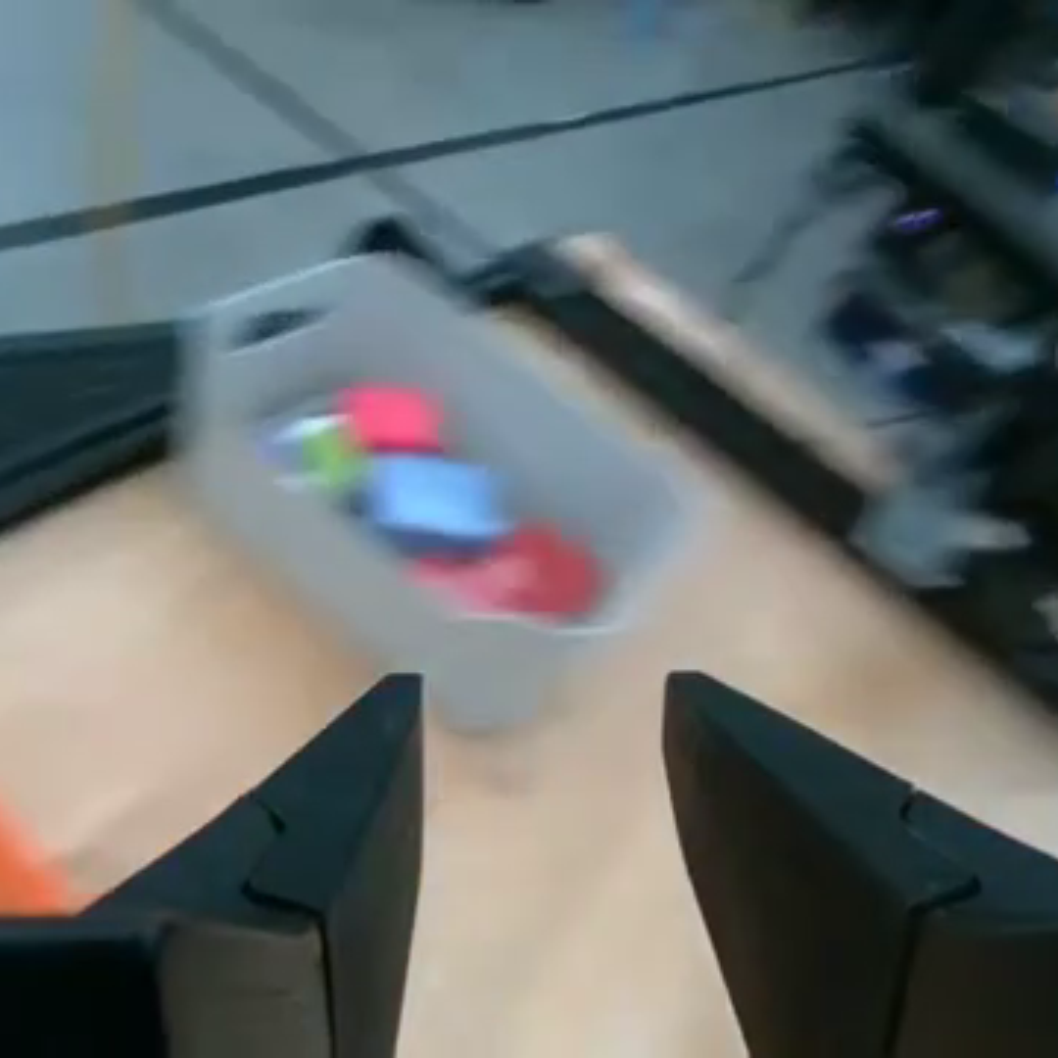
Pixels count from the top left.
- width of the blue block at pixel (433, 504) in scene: 2.4 inches
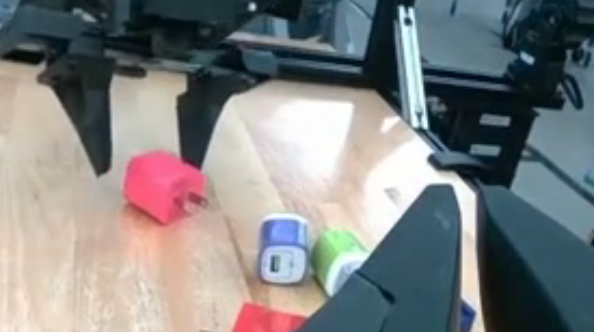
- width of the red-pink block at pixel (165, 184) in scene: 1.8 inches
